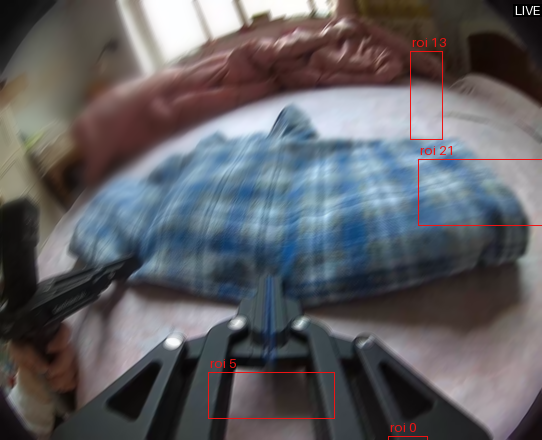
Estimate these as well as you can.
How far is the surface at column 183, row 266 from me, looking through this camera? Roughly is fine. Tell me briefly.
Estimated at 145 mm.
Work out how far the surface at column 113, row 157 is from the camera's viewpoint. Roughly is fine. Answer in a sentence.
Its depth is about 511 mm.
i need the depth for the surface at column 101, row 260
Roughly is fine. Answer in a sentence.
The surface at column 101, row 260 sits about 174 mm away.
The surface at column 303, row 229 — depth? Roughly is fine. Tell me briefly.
130 mm, roughly.
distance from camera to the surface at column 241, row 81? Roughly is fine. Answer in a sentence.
It's about 559 mm away.
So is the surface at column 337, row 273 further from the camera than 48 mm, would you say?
Yes
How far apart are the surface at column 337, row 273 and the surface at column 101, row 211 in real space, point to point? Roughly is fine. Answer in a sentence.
I'd say 315 mm.
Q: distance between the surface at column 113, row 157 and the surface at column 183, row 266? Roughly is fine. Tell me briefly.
Roughly 636 mm.
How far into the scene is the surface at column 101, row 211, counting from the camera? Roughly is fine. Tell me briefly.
Looks like 232 mm.
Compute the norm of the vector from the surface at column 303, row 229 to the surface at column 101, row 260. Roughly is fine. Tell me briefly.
Approximately 218 mm.
